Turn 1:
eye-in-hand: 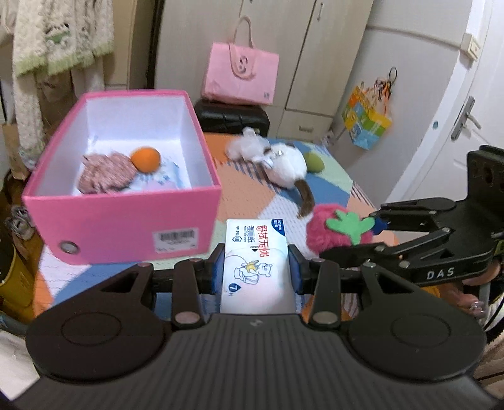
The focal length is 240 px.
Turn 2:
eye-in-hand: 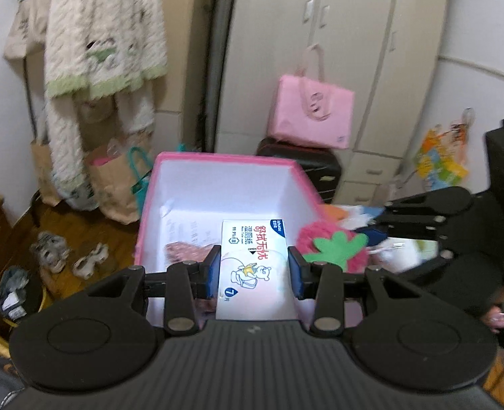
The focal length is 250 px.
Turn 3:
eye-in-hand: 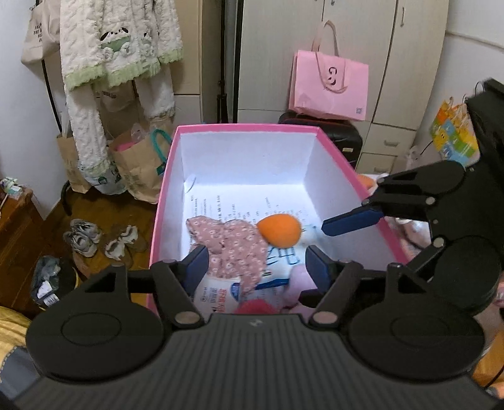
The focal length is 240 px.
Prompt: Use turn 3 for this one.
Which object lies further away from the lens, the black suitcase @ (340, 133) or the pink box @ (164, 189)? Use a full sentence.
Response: Between the black suitcase @ (340, 133) and the pink box @ (164, 189), the more distant from the lens is the black suitcase.

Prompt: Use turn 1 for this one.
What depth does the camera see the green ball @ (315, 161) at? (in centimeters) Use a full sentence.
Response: The green ball @ (315, 161) is at a depth of 47.3cm.

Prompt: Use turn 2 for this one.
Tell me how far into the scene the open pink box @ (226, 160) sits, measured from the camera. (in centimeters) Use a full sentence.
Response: Along the camera's viewing axis, the open pink box @ (226, 160) is 35.8cm out.

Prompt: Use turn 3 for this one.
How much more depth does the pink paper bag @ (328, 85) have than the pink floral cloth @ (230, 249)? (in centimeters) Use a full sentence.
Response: The distance from the camera to the pink paper bag @ (328, 85) exceeds that to the pink floral cloth @ (230, 249) by 59.6cm.

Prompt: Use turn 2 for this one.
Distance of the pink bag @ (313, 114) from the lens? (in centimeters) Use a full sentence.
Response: The pink bag @ (313, 114) has a depth from the camera of 91.8cm.

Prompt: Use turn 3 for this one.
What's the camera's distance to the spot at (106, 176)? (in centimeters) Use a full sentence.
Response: Measured from the camera, the spot at (106, 176) is 95.6cm away.

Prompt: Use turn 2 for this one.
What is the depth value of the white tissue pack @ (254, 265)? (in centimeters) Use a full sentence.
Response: The distance between the camera and the white tissue pack @ (254, 265) comes out to 13.9cm.

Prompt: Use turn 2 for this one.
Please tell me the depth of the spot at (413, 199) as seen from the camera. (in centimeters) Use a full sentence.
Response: The spot at (413, 199) appears at a camera distance of 18.7cm.

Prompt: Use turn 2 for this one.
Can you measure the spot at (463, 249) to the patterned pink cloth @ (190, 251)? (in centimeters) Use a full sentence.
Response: As the crow flies, the spot at (463, 249) to the patterned pink cloth @ (190, 251) is 27.1cm.

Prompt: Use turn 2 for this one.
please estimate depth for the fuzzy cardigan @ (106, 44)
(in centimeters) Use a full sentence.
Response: The photo places the fuzzy cardigan @ (106, 44) at a depth of 54.7cm.

